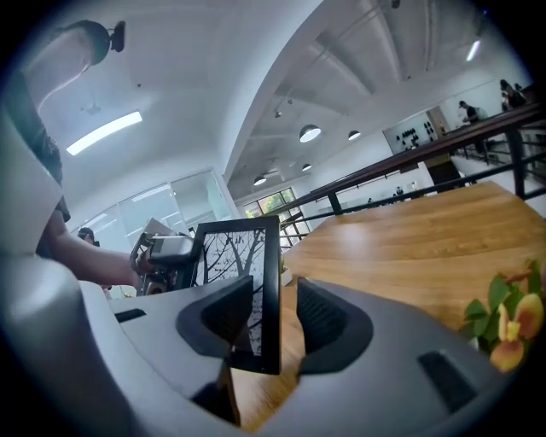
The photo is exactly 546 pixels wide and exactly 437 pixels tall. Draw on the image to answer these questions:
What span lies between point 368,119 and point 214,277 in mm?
6019

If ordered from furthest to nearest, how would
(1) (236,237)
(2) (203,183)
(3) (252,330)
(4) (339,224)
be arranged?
(2) (203,183) > (4) (339,224) > (1) (236,237) > (3) (252,330)

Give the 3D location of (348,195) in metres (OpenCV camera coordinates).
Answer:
(3.396, -0.891, 5.451)

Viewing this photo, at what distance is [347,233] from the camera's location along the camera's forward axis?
537 mm

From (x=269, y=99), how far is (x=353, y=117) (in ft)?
15.401

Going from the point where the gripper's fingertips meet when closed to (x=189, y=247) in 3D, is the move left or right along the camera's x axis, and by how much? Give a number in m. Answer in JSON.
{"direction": "left", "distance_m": 0.081}

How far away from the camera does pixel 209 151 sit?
247.5cm

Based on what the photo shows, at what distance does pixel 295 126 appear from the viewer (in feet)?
12.602

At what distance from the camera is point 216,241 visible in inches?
5.31

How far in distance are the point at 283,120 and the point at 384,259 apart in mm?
4226

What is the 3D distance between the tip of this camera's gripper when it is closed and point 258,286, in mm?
14

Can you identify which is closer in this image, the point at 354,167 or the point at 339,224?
the point at 339,224

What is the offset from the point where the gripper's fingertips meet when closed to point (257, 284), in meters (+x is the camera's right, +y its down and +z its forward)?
(-0.009, 0.010, 0.001)

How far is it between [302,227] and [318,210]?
50.00 inches

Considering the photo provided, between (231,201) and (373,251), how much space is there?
8.556ft

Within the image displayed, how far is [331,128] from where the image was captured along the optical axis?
176.67 inches

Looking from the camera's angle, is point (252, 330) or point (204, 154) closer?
point (252, 330)

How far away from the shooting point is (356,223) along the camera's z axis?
1.931 feet

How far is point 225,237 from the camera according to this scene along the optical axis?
5.27 inches

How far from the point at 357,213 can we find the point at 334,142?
566.8 centimetres

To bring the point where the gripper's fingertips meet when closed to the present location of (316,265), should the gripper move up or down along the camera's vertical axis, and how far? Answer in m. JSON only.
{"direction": "down", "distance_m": 0.126}

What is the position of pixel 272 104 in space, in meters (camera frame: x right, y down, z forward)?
(-0.056, -2.651, 2.531)

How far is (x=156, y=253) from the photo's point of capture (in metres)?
0.123

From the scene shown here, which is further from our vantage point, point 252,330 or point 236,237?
point 236,237

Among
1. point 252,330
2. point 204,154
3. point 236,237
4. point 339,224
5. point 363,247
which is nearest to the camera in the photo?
point 252,330

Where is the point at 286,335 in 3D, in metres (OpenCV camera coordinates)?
(0.024, 0.255, 0.215)

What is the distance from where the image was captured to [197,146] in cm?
233.5
